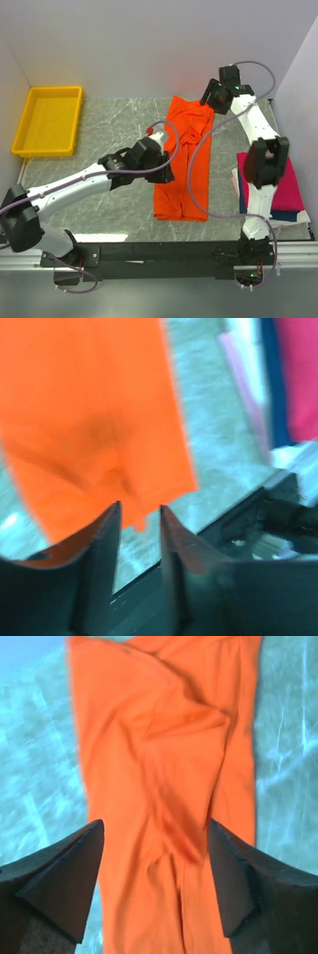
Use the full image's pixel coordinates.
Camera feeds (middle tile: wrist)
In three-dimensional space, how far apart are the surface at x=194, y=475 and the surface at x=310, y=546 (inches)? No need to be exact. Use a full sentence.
The segment joining the surface at x=194, y=475 and the surface at x=310, y=546 has a length of 7 inches.

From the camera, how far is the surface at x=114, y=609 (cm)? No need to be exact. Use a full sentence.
Relative to the camera, the surface at x=114, y=609 sits at a depth of 34 centimetres.

